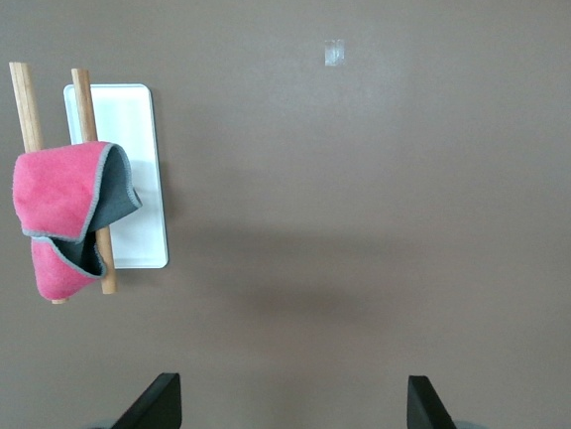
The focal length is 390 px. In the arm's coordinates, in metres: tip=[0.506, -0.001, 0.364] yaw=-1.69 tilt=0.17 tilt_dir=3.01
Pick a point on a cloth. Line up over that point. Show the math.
Cloth: pixel (73, 190)
Spot straight below the gripper: (313, 212)
Gap right in the image: about -0.235 m
Gap up in the image: about 0.054 m
Image right, in the arm's axes = (cos(yaw), sin(yaw)) = (cos(-1.69), sin(-1.69)) = (-0.119, -0.993)
Image up, in the arm's axes = (-sin(yaw), cos(yaw)) = (0.993, -0.119)
Move = gap right * image right + gap up * image up = -0.235 * (-0.119, -0.993) + 0.054 * (0.993, -0.119) = (0.082, 0.227) m
Goal = tip + move = (0.506, -0.001) + (0.082, 0.227) = (0.588, 0.226) m
Distance to move = sqrt(0.082^2 + 0.227^2) = 0.241 m
Lined up to begin with (within 0.02 m)? 0.241 >= 0.02, so no
